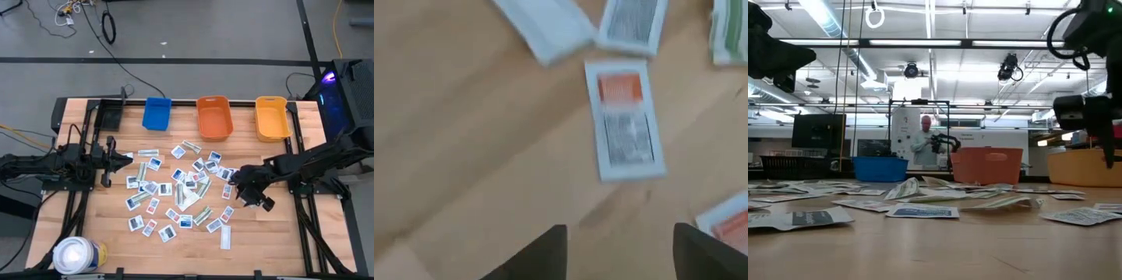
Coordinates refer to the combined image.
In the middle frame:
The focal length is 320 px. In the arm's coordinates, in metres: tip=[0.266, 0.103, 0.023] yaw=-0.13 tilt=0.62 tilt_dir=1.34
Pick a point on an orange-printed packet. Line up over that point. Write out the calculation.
Orange-printed packet: pixel (623, 119)
Where the gripper would land: (610, 243)
Error right in the picture ≈ 0.007 m
Error up in the picture ≈ 0.059 m
Picture right, in the arm's axes = (cos(yaw), sin(yaw)) = (cos(-0.13), sin(-0.13)) = (0.992, -0.130)
Picture up, in the arm's axes = (-sin(yaw), cos(yaw)) = (0.130, 0.992)
Move = error right × picture right + error up × picture up = 0.007 × (0.992, -0.130) + 0.059 × (0.130, 0.992) = (0.015, 0.058) m
Goal = tip + move = (0.266, 0.103) + (0.015, 0.058) = (0.281, 0.161) m
Distance to move = √(0.015² + 0.058²) = 0.060 m
Lined up already (within 0.02 m)? 0.060 ≥ 0.02, so no
